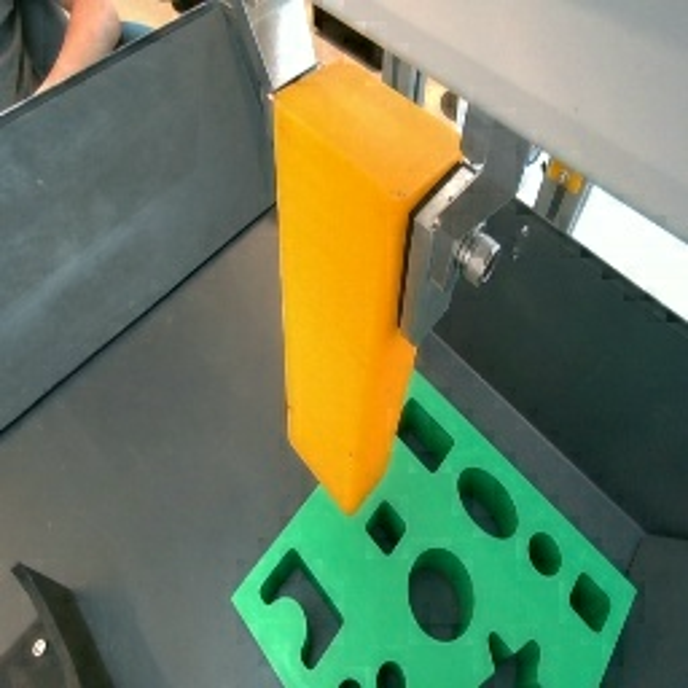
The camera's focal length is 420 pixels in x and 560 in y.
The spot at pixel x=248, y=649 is 0.000 metres above the table.
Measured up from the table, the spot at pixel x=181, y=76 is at 0.121 metres.
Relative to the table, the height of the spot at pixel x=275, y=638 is 0.049 metres.
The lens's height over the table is 0.409 metres.
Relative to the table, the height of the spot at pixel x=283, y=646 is 0.050 metres.
